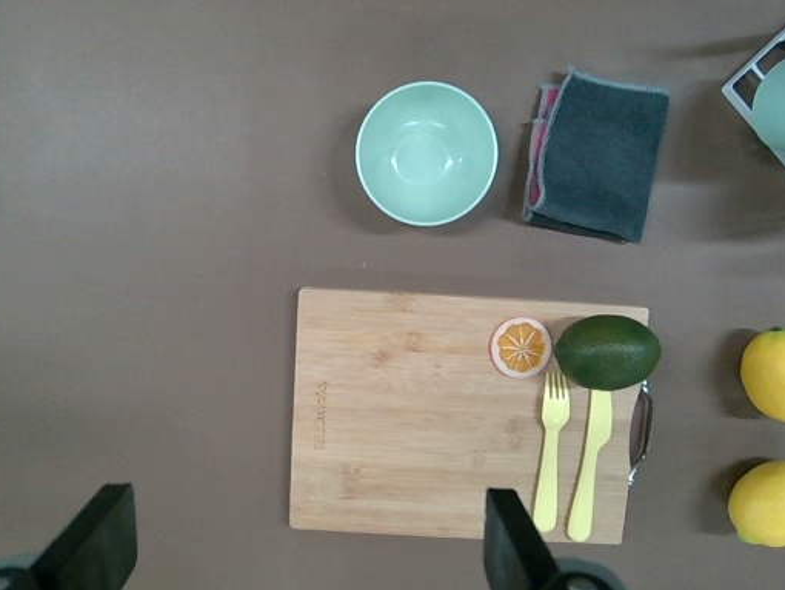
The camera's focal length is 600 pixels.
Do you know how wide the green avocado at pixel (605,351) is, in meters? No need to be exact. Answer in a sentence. The breadth of the green avocado at pixel (605,351) is about 0.09 m.
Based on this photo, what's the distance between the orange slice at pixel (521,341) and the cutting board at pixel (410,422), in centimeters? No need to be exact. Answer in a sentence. The real-world distance between the orange slice at pixel (521,341) and the cutting board at pixel (410,422) is approximately 13 cm.
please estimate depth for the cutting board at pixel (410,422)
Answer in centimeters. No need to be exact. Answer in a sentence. From the viewpoint of this photo, the cutting board at pixel (410,422) is 57 cm away.
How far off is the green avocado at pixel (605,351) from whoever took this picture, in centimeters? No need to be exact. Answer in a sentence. The range from the camera to the green avocado at pixel (605,351) is 50 cm.
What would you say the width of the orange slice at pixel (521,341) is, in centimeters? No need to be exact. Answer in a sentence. The real width of the orange slice at pixel (521,341) is roughly 6 cm.
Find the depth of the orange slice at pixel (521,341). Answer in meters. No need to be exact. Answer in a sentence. The distance from the camera to the orange slice at pixel (521,341) is 0.55 m.
